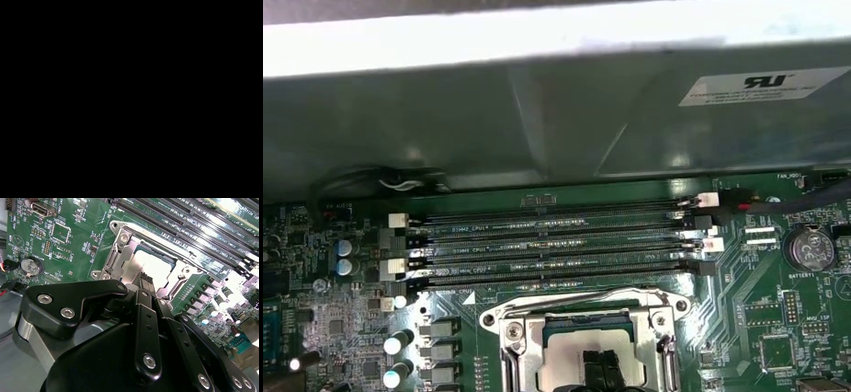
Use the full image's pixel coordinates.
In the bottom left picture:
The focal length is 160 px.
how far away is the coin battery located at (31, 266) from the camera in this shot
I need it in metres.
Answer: about 0.170 metres
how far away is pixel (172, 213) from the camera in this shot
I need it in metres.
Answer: about 0.135 metres
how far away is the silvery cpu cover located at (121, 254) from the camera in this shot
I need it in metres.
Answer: about 0.154 metres
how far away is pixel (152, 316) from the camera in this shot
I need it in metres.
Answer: about 0.097 metres
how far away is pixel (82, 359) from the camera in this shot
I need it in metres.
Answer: about 0.061 metres
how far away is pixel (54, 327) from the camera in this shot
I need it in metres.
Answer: about 0.069 metres
